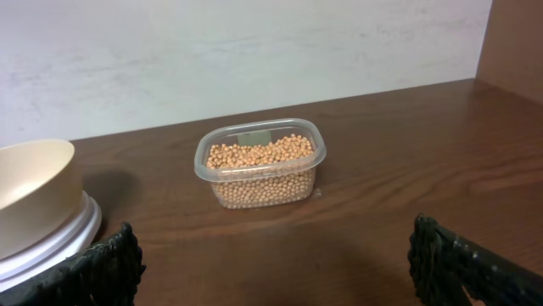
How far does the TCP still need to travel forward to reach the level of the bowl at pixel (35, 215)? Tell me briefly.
14.3 centimeters ahead.
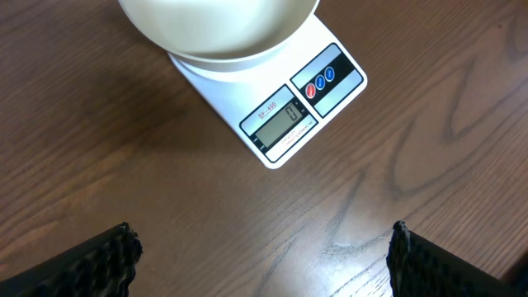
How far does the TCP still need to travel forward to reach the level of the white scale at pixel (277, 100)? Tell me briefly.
20.9 centimeters ahead.
